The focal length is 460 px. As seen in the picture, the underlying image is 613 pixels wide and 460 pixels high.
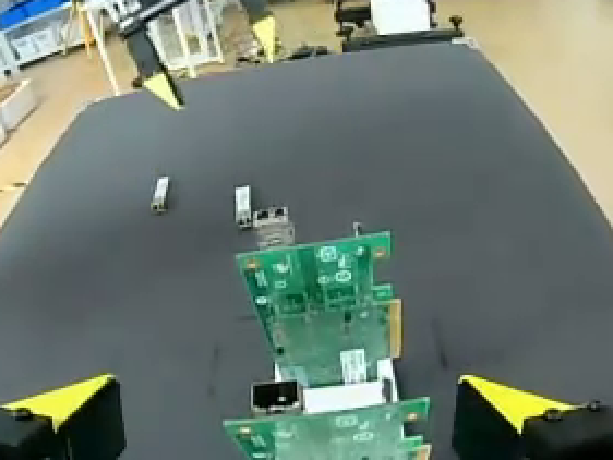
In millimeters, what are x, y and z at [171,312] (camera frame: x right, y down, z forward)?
(-111, 69, 365)

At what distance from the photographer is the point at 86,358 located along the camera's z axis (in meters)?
0.34

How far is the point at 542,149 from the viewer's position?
44.3 cm

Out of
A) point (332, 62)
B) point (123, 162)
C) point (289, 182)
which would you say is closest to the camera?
point (289, 182)

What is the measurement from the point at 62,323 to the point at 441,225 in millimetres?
351

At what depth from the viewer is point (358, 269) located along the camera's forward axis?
198 millimetres

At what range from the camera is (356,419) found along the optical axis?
0.14m

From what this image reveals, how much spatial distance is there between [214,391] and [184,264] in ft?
0.45

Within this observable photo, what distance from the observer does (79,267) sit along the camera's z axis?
42.4 cm

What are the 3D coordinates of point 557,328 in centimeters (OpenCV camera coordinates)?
(18.1, 7.2, 29.3)

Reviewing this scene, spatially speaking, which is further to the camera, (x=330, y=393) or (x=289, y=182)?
(x=289, y=182)

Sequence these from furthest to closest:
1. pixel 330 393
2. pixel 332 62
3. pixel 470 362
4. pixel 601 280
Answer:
1. pixel 332 62
2. pixel 601 280
3. pixel 470 362
4. pixel 330 393

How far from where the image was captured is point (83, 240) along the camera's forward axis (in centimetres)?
45.4

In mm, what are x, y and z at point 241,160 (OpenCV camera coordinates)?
(-74, -79, 515)

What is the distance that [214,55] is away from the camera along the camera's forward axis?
2.71m

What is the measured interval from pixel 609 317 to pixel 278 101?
0.48 metres

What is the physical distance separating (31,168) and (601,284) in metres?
2.62

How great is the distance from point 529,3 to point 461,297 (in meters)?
3.40

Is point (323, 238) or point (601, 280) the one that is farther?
point (323, 238)

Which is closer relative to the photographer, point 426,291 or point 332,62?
point 426,291

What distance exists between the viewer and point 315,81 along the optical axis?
63.2cm

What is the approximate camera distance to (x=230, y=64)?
2596 millimetres

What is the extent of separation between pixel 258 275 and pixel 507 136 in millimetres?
384
